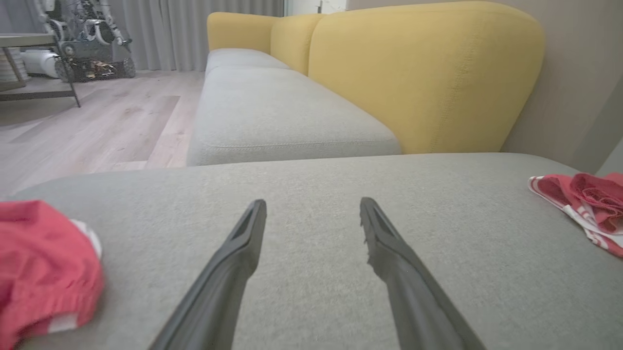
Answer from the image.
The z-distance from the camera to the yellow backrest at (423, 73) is 634 millimeters.
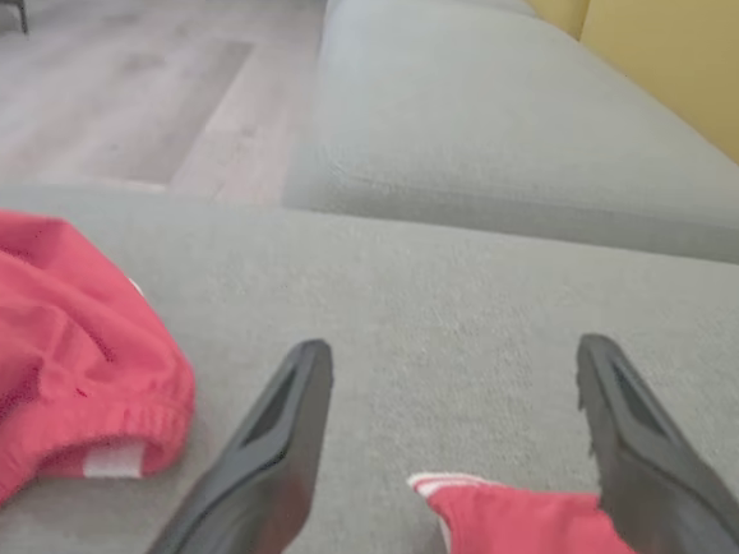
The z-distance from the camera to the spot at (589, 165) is 636 millimeters.
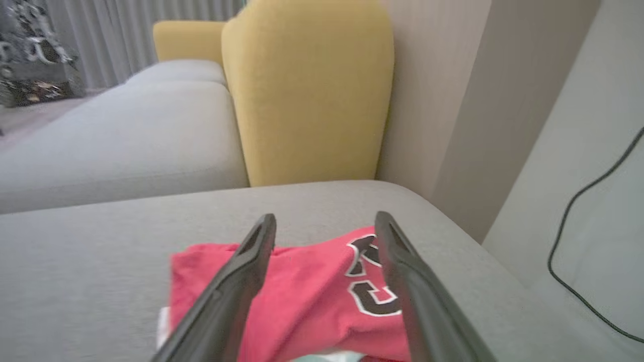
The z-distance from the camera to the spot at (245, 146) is 563 millimeters.
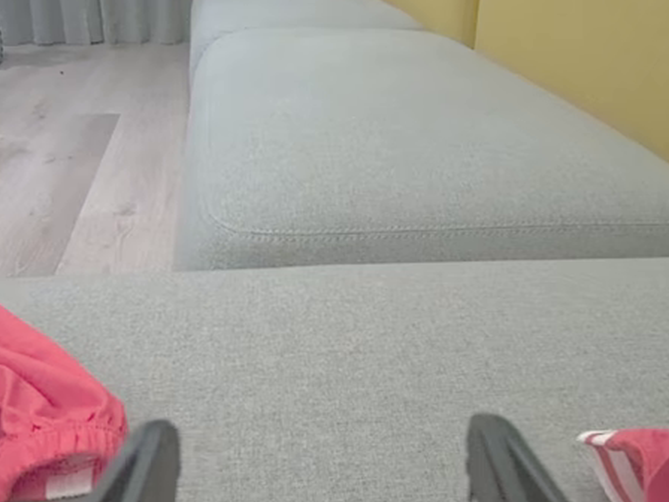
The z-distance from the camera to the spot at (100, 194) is 1742 millimeters.
